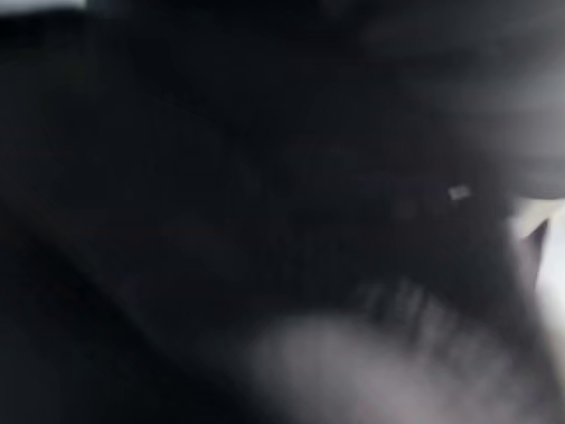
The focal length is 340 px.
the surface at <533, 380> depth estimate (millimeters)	89
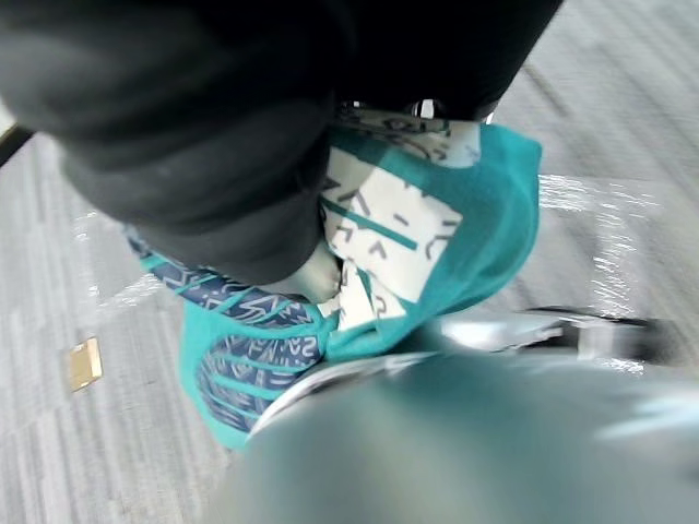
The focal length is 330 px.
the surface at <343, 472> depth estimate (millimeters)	91
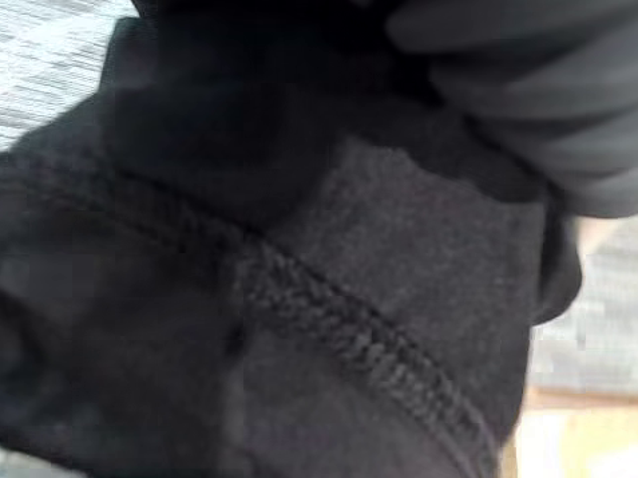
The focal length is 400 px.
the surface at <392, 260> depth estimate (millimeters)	62
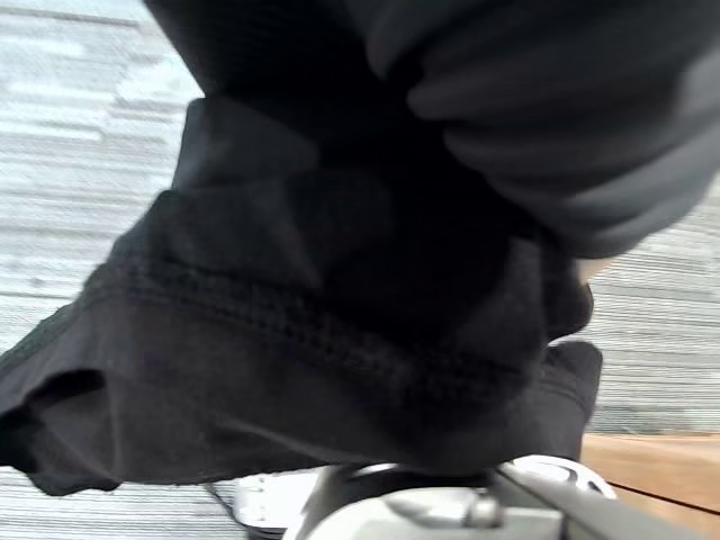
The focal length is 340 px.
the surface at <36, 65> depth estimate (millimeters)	729
